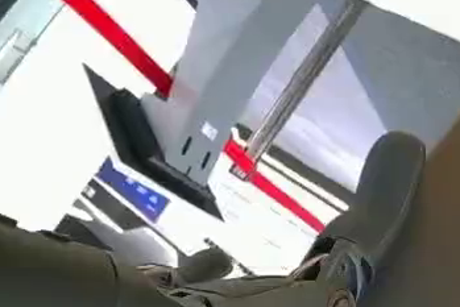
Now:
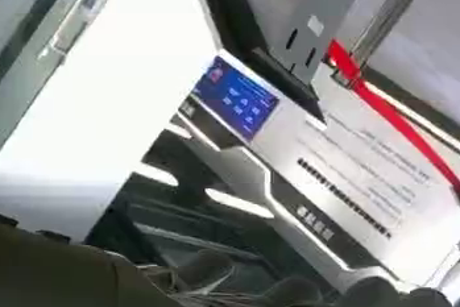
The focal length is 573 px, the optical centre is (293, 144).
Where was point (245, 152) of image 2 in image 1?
[149, 232]
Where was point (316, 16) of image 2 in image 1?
[210, 122]
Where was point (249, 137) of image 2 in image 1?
[152, 219]
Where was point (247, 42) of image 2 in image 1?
[142, 152]
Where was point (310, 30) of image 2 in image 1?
[204, 136]
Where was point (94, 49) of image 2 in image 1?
out of view
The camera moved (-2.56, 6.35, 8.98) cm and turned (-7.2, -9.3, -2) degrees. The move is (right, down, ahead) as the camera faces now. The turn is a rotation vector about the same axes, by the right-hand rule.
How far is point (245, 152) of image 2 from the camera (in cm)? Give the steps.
In image 1: (149, 232)
Lens distortion: small
With the camera's turn undone = (149, 232) rotated by (7.2, 9.3, 2) degrees = (244, 155)
Parallax in y = 155 - 152 = 3 px, too small to triangulate
Estimated depth ~ 829.0 cm
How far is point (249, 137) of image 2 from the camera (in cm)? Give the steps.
In image 1: (152, 219)
Lens distortion: small
With the camera's turn undone = (152, 219) rotated by (7.2, 9.3, 2) degrees = (247, 142)
Parallax in y = 142 - 137 = 5 px, too small to triangulate
Estimated depth ~ 843.4 cm
